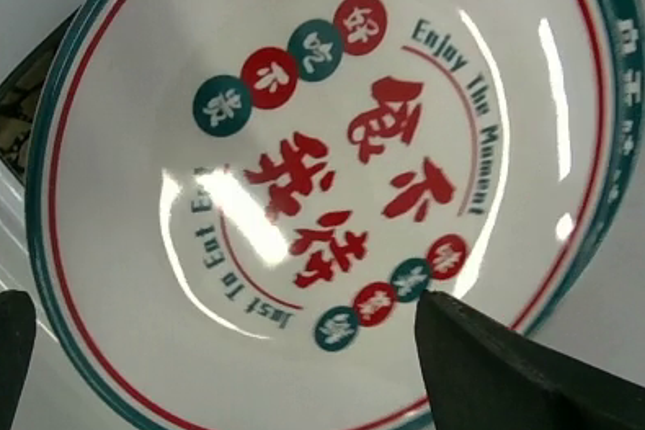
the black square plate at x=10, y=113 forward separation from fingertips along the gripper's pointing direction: 7 centimeters.
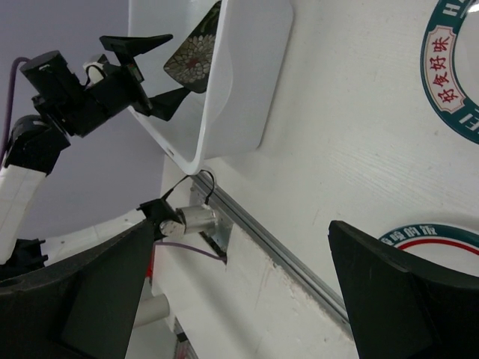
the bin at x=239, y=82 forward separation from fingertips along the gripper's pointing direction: 31 centimeters.
